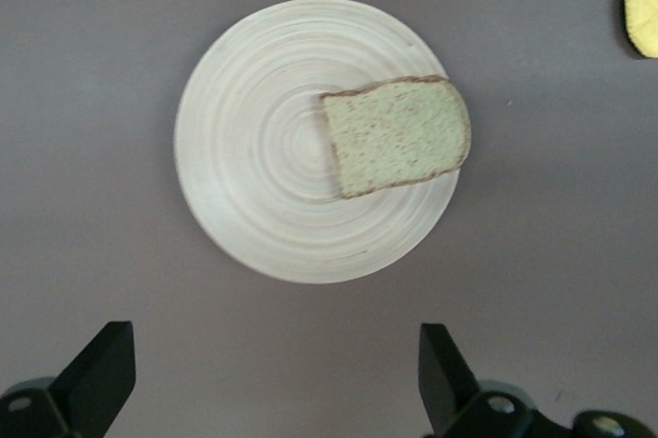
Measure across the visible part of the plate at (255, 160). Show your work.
Physical span ≈ 30.6 cm
Edge pixels: (297, 1), (330, 281)
Span in the image = sqrt((330 - 297)^2 + (281 - 1)^2) = 282 px
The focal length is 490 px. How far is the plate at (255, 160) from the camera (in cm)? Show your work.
Distance from the camera = focal length * physical span / span in the image = 490 * 30.6 / 282 = 53.2 cm
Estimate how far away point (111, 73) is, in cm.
52.9
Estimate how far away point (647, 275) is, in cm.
58.4
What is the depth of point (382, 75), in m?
0.514
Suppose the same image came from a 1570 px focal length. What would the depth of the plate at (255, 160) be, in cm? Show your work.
Distance from the camera = focal length * physical span / span in the image = 1570 * 30.6 / 282 = 170.4 cm
